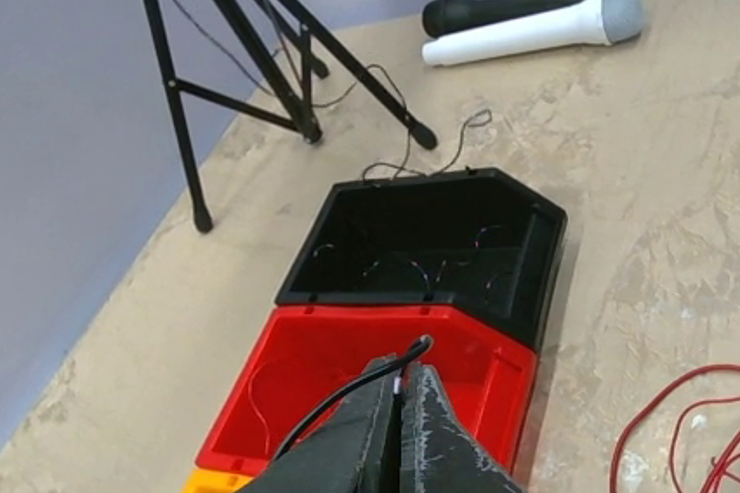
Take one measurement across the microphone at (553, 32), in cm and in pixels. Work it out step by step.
Physical size ~ 22.9 cm
Edges: (432, 65), (642, 8)
Apparent size = sqrt((642 - 432)**2 + (65 - 8)**2) = 218 px
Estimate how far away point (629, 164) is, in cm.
54.4
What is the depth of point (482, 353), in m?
0.42
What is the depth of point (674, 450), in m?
0.38
